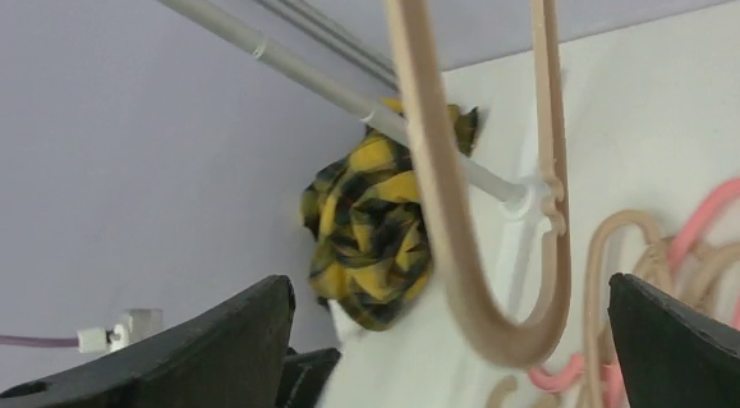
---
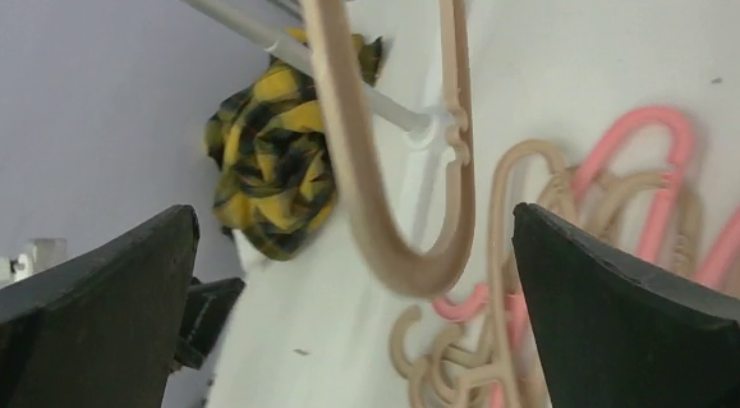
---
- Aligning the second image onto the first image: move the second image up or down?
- Down.
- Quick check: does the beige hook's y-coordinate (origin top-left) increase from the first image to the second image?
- No.
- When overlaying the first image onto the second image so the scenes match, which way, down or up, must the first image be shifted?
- Up.
